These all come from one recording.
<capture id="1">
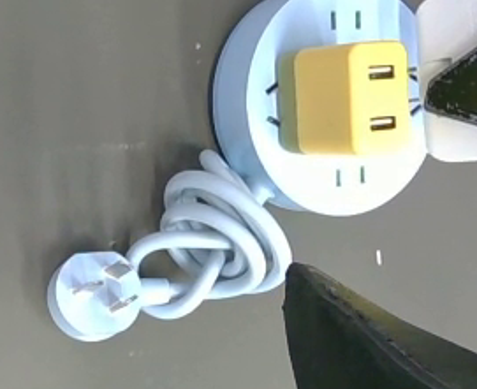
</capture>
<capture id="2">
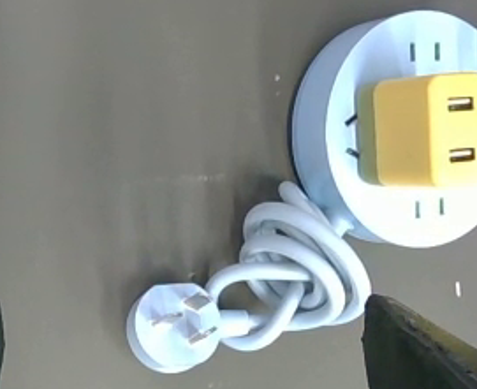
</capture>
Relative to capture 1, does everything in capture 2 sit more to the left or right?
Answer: right
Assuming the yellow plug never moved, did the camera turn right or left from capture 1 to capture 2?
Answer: left
